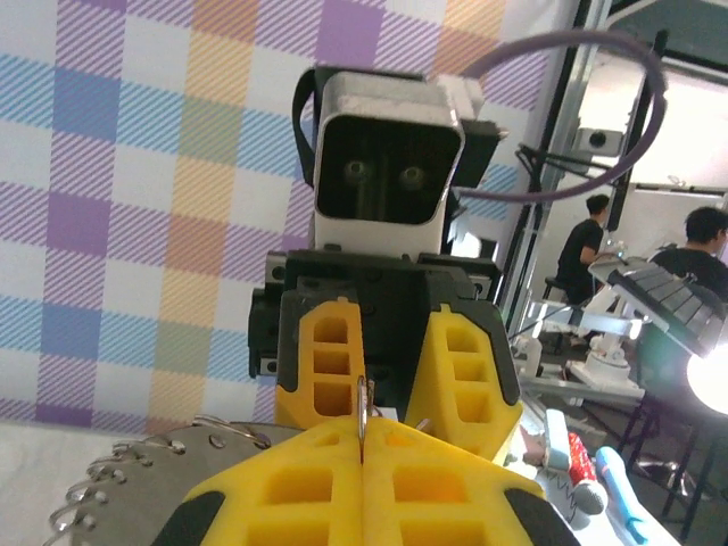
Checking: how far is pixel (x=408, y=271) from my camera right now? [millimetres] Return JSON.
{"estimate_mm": 169}

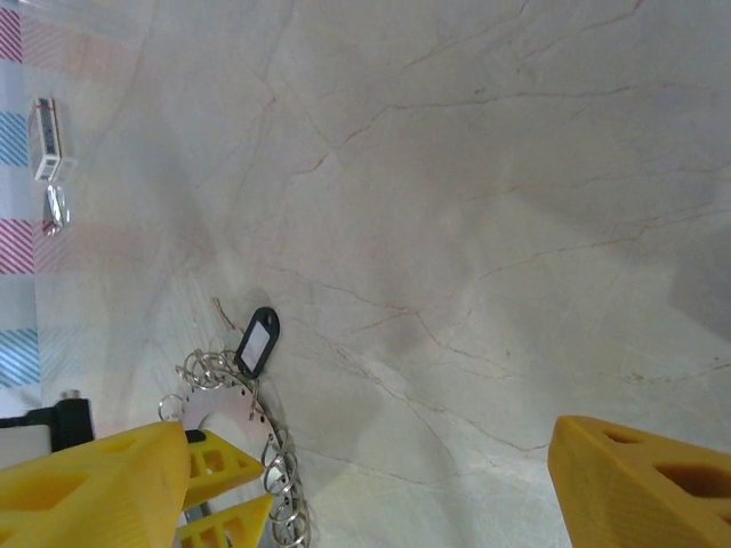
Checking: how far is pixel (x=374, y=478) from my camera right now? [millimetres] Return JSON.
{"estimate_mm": 198}

